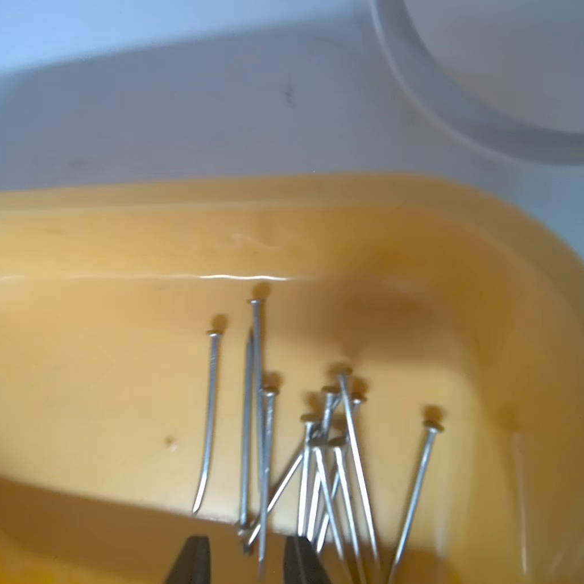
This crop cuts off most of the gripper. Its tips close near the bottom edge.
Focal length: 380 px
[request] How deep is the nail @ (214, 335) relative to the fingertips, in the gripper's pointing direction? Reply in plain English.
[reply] Around 0.069 m to go.
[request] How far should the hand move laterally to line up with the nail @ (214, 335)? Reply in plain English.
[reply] That's 0.012 m to the left.
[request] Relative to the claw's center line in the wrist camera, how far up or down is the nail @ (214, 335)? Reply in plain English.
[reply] Looks like 0.023 m up.
